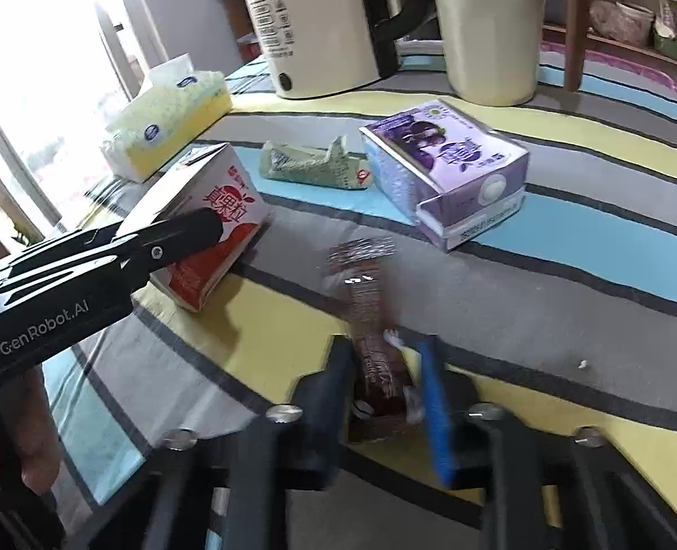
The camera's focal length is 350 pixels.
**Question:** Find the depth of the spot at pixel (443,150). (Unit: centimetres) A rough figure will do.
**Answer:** 14

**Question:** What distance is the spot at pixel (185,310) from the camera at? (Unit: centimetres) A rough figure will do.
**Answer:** 17

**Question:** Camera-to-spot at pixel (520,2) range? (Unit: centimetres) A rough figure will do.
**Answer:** 15

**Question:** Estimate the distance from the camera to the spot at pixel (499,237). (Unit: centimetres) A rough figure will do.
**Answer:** 15

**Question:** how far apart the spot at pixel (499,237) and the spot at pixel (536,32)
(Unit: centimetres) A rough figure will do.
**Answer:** 17

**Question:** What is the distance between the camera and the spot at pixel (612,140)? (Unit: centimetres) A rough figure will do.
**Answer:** 17

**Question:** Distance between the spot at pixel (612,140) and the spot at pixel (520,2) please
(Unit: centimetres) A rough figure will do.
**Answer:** 11

